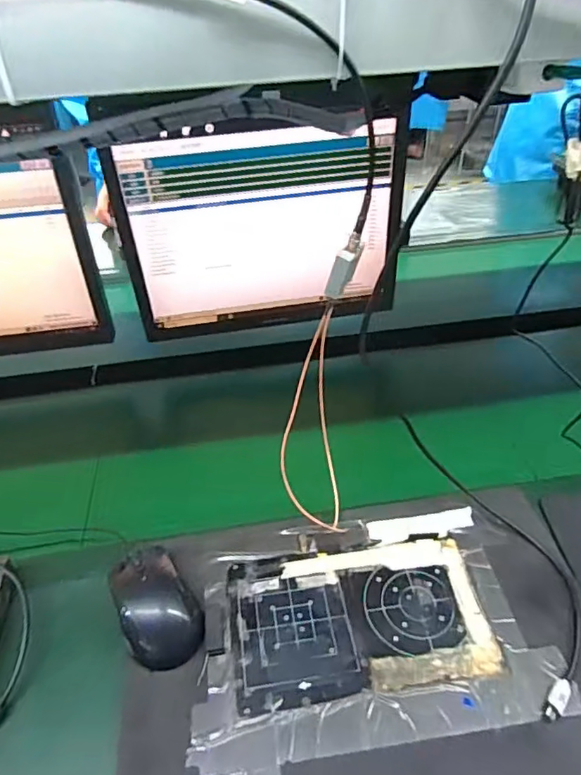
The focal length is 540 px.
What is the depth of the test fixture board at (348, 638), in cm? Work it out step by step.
Edge pixels: (229, 643), (477, 601)
Actual size ≈ 21.6 cm
Apparent size = √((477 − 229)² + (643 − 601)²) = 252 px
Depth = focal length × actual size / apparent size = 540 × 21.6 / 252 = 46.3 cm
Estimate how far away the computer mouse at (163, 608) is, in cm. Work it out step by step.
Edge pixels: (132, 550), (181, 665)
Actual size ≈ 10.8 cm
Apparent size = √((181 − 132)² + (665 − 550)²) = 125 px
Depth = focal length × actual size / apparent size = 540 × 10.8 / 125 = 46.7 cm
